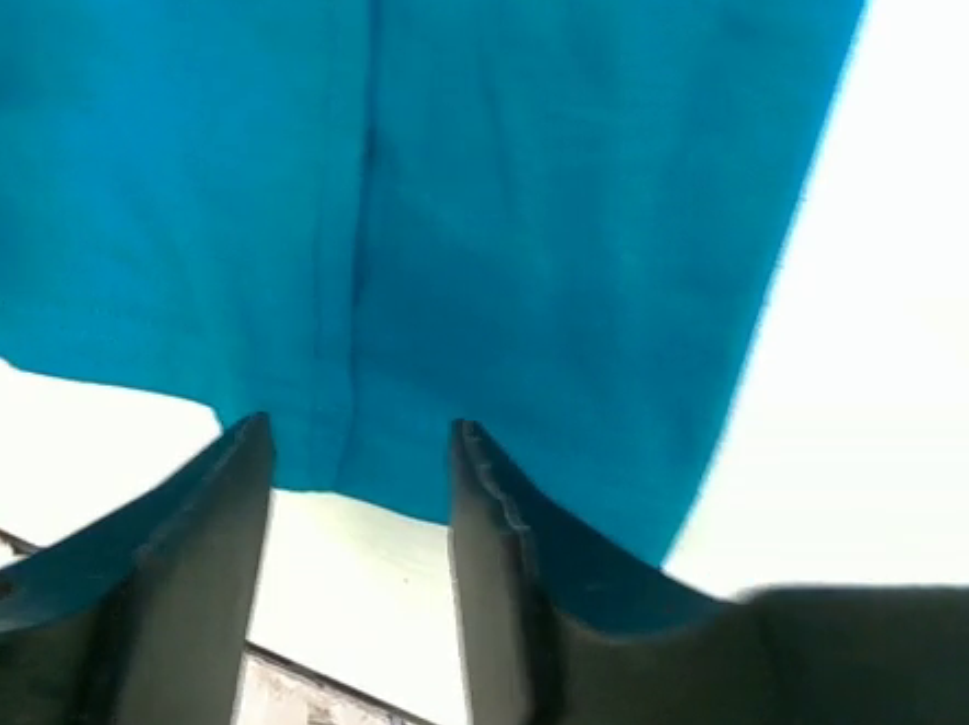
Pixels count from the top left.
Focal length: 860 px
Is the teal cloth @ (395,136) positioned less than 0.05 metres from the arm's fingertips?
no
